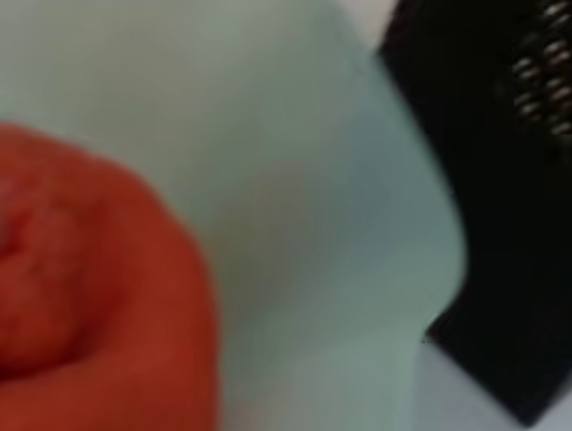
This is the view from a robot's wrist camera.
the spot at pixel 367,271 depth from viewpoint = 8.7 inches
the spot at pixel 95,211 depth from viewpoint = 8.0 inches
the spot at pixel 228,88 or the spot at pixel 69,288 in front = the spot at pixel 69,288
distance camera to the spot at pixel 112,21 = 10.9 inches
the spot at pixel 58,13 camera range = 11.0 inches
